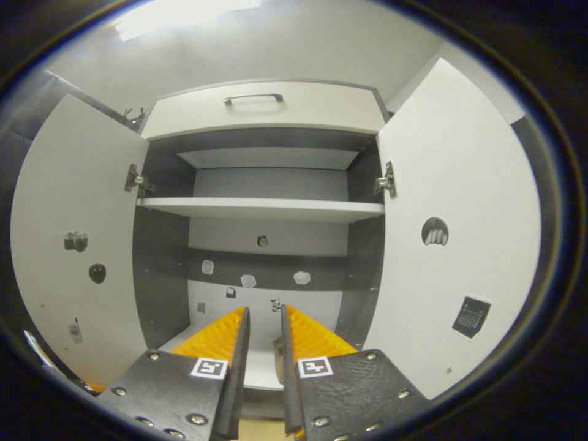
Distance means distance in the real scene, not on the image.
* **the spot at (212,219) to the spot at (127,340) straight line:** 462 millimetres
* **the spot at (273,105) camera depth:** 321 millimetres
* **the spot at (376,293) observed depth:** 322 millimetres
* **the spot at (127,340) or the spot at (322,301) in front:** The spot at (127,340)
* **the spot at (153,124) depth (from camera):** 306 millimetres
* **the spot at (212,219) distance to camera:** 575 millimetres
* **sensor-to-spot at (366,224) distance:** 425 millimetres
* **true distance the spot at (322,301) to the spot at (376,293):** 270 millimetres
